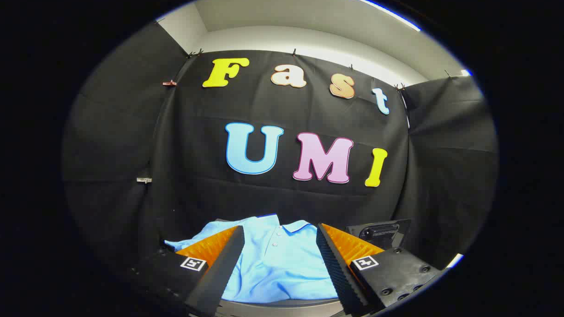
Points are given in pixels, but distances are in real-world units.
A straight line from the spot at [164, 181] to the spot at [214, 218] would be 42.3 cm long.
The depth at the spot at [232, 103] is 84.0 cm.
Relative to the spot at [236, 84], the spot at [403, 188] is further back by 15.4 cm.
